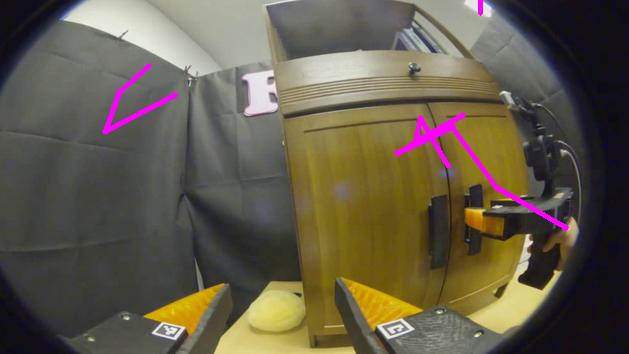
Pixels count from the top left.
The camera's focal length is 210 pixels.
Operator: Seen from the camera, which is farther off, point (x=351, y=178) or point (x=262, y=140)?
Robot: point (x=262, y=140)
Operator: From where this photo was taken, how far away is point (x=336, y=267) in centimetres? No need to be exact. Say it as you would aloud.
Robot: twenty-seven centimetres
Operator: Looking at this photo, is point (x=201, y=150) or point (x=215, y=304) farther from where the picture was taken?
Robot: point (x=201, y=150)
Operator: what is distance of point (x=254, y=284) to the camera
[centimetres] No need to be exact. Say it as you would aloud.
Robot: sixty centimetres
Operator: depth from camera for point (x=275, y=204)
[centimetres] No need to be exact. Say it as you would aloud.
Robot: sixty-one centimetres
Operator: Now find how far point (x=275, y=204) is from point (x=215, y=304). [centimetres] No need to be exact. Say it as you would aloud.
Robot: fifty-three centimetres
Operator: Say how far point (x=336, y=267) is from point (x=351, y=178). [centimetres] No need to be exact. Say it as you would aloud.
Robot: fourteen centimetres
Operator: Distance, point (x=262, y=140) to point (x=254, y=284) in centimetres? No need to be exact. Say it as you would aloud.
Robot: fifty-six centimetres
